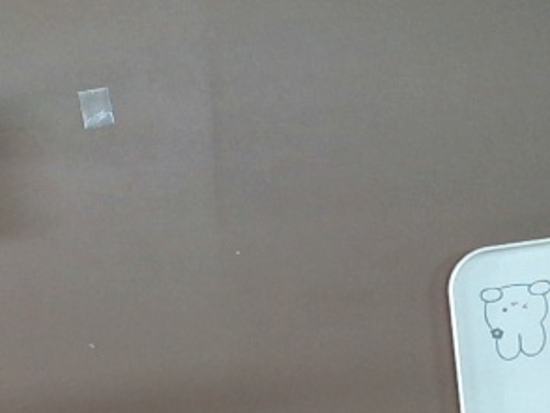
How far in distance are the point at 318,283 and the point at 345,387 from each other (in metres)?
0.090

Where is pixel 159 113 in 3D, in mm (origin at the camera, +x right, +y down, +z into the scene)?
(-93, -74, 587)

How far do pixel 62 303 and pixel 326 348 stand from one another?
0.720ft

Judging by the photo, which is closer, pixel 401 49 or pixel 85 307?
pixel 85 307

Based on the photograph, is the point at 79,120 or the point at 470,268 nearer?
the point at 79,120

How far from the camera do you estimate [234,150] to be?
0.595 meters

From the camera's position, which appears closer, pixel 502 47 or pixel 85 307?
pixel 85 307

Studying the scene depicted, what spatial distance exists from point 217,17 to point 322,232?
0.190 m

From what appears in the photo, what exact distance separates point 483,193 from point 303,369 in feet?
0.669

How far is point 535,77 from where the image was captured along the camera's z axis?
2.077 ft

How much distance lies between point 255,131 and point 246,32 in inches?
3.07

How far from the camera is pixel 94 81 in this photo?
0.581 meters

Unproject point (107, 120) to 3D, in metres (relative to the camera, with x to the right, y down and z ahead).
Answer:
(-0.134, -0.068, 0.581)

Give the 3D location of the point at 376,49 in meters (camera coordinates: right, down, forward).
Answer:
(0.078, -0.123, 0.615)

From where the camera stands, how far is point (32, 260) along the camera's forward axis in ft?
1.860

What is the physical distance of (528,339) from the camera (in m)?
0.622

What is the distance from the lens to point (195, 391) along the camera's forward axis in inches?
22.87

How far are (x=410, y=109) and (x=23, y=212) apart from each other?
32.2 cm

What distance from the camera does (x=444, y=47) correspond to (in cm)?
62.3

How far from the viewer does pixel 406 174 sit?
615 mm

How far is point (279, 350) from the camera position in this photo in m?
0.593
